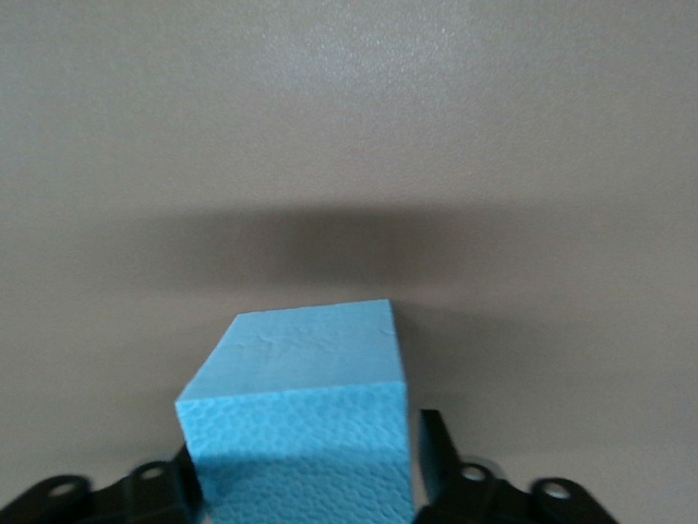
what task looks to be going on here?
The robot seems to be picking up or placing a blue block.

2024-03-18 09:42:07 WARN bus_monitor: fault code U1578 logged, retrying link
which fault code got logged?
U1578

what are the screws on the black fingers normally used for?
fastening parts together

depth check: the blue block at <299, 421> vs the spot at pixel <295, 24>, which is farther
spot at pixel <295, 24>

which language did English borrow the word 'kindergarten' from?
German

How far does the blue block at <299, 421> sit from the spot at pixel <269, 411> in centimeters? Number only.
0.8

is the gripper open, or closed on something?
closed on a block

